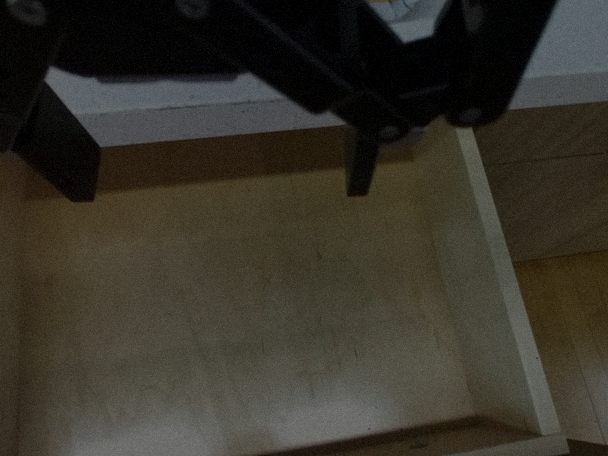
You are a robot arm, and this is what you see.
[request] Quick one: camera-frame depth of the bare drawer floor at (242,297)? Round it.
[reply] About 38 cm
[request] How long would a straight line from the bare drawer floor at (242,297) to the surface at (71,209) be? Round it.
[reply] About 16 cm
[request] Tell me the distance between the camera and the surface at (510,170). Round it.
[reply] About 51 cm
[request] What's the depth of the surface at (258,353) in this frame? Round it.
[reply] About 36 cm
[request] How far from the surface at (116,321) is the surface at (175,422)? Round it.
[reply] About 9 cm
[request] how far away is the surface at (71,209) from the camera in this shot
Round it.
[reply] About 39 cm
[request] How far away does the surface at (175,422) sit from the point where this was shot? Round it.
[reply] About 34 cm
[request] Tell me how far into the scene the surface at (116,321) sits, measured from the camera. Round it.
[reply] About 36 cm
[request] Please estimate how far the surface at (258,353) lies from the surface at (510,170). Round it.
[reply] About 34 cm
